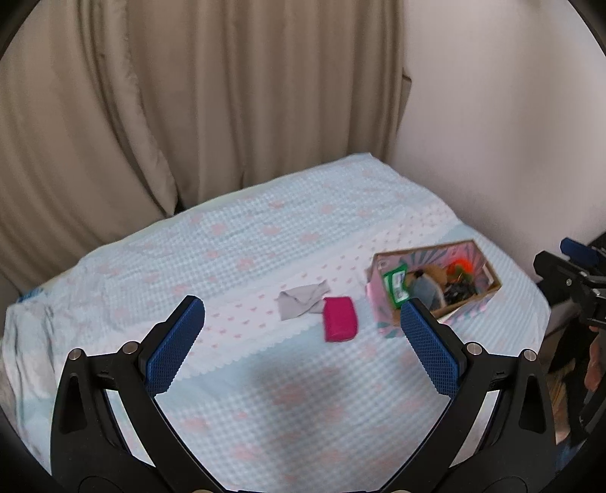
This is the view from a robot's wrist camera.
> Is the separation between the surface at (231, 181) and the camera under 1300 millimetres?
Yes
> The surface at (373, 93) is how far from the surface at (231, 181)? (Unit: millimeters) Number only.
755
> Along the viewing direction, how far away is the surface at (265, 378)? (Unit: millimeters) Number only.
407
> What's the front-to-back distance from the surface at (205, 278) to the surface at (373, 93), relative to the camera? (Unit: millimeters) Number only.
304
> Distance from camera to the surface at (423, 192) minus distance to the surface at (220, 356): what is it? (Unit: millimeters) Number only.
415
> Depth reading at the surface at (409, 150)? (Unit: millimeters) Number only.
998
